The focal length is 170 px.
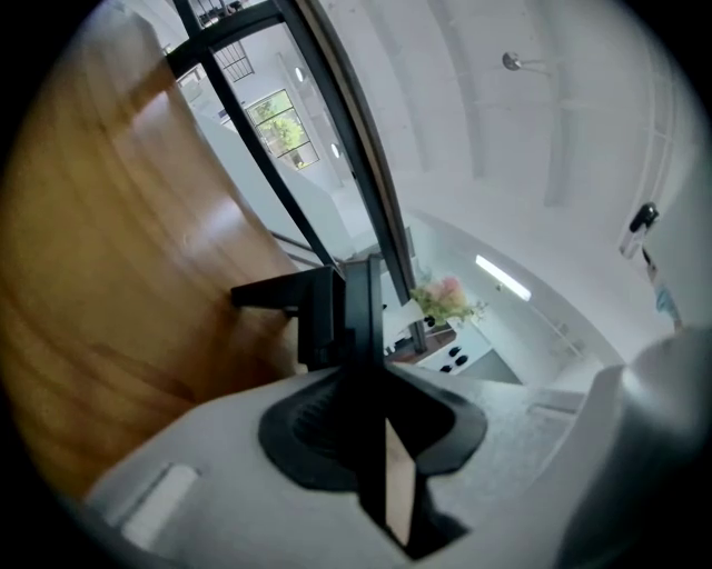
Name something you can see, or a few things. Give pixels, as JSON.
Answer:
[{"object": "black handset", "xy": [358, 317]}]

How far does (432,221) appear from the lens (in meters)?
2.588

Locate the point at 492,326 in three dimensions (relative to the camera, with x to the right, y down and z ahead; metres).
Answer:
(2.608, 0.843, 2.804)

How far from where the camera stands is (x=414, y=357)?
3.941 ft

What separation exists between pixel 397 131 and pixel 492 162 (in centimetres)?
252.6

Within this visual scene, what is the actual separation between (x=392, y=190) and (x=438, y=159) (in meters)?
3.995

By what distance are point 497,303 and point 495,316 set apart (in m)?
0.284

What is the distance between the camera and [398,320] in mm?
442

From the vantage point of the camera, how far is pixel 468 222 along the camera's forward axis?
2.077 metres

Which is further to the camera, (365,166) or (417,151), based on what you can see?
(417,151)

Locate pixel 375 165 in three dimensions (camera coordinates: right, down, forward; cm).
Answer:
(3.1, -26.0, 32.2)

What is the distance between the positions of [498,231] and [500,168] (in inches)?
58.98

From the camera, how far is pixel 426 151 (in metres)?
3.138

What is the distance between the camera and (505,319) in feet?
8.920

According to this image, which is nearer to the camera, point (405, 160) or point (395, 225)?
point (395, 225)

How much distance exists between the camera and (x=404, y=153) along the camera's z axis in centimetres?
367.8

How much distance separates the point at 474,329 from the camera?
296.7 centimetres
